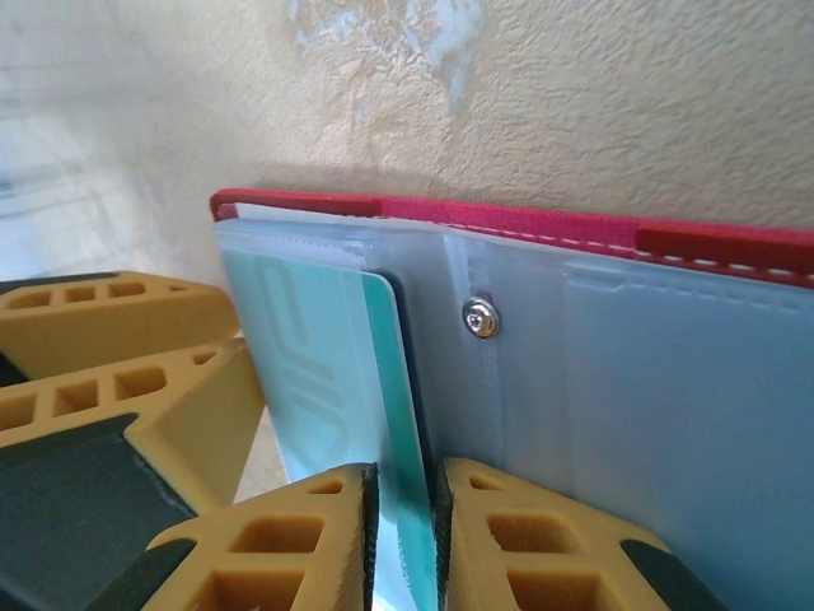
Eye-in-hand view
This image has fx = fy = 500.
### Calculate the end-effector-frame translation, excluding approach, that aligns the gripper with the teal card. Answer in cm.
left 1.6 centimeters, then up 2.7 centimeters

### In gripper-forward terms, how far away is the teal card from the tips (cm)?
1.3 centimeters

